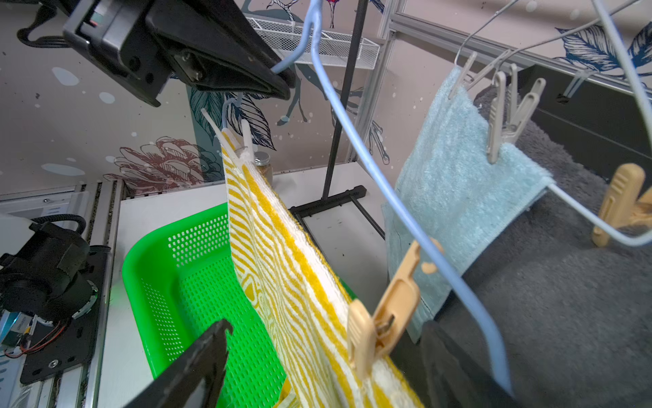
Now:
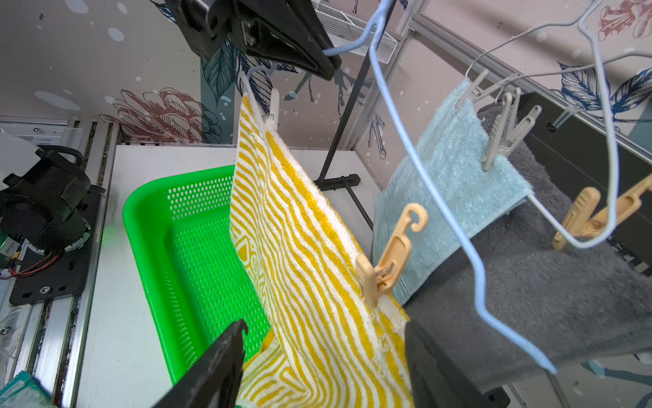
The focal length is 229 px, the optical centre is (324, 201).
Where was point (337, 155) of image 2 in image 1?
[338, 170]
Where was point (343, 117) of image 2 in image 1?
[336, 131]
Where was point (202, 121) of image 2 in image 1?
[201, 162]
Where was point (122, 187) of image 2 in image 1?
[127, 242]
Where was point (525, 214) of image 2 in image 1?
[550, 205]
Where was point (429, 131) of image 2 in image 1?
[426, 129]
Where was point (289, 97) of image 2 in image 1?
[282, 122]
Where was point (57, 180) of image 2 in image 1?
[54, 250]
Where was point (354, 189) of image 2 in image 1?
[361, 201]
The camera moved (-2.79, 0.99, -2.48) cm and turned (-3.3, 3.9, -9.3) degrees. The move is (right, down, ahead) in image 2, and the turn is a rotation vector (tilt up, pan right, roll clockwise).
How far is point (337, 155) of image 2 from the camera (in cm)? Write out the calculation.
Same point in image 1: (338, 170)
Lens distortion: small
Without the rotation = (338, 170) rotated by (3.3, -3.9, 9.3) degrees = (328, 158)
Shift in x = 328 − 337 = -9 px, too small to triangulate
Depth by eye ≈ 83.1 cm
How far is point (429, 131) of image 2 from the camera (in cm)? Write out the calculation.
Same point in image 1: (426, 129)
Lens distortion: small
Without the rotation = (426, 129) rotated by (3.3, -3.9, 9.3) degrees = (421, 133)
Shift in x = 421 − 429 = -8 px, too small to triangulate
Depth by eye ≈ 42.7 cm
